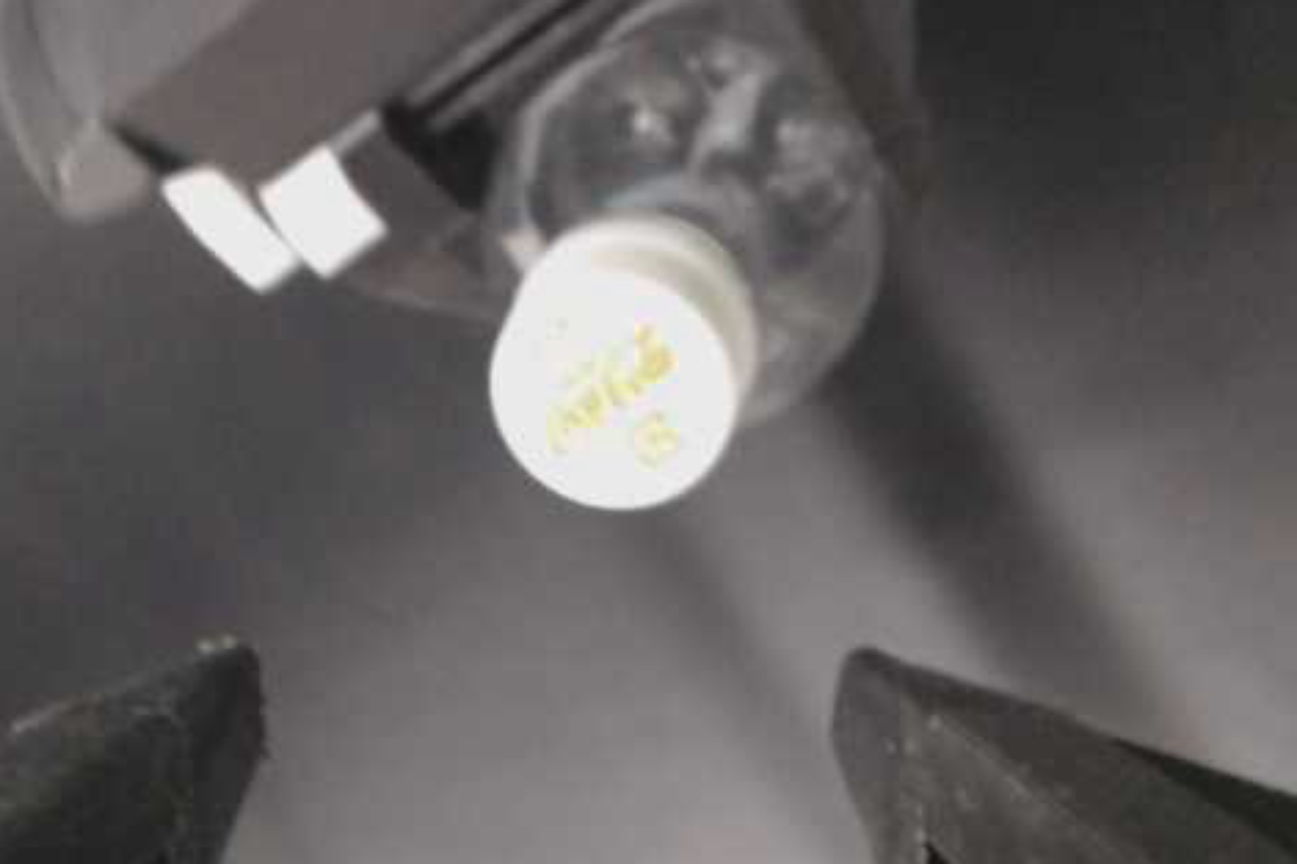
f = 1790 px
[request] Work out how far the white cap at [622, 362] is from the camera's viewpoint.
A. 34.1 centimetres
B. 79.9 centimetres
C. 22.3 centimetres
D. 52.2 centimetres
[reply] C
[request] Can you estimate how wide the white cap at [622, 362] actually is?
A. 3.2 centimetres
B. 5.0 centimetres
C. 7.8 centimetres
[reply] A
